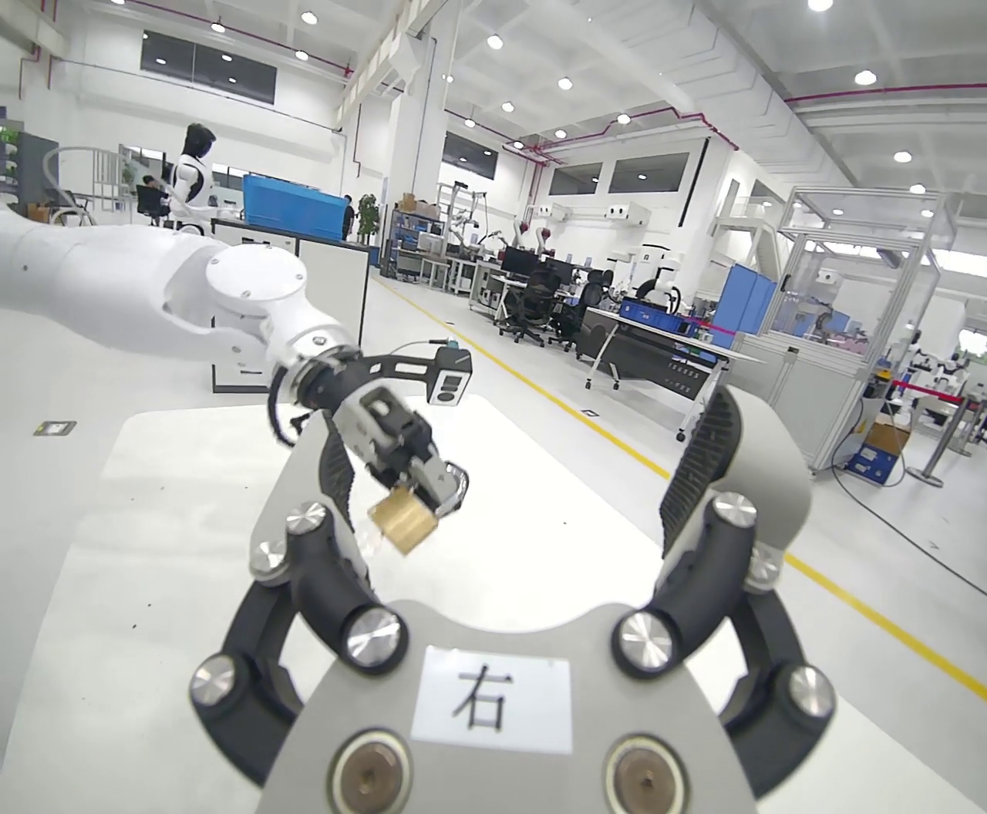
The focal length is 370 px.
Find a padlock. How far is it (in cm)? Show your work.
Position in the image: (401, 523)
Opposite edges: (383, 499), (424, 540)
Apparent span = √((424 - 383)² + (540 - 499)²) = 58 px
Real span ≈ 4.5 cm
Depth = focal length · real span / apparent span = 370 · 4.5 / 58 = 28.7 cm
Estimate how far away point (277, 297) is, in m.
0.300
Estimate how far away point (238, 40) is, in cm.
497.7
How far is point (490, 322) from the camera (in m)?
5.443
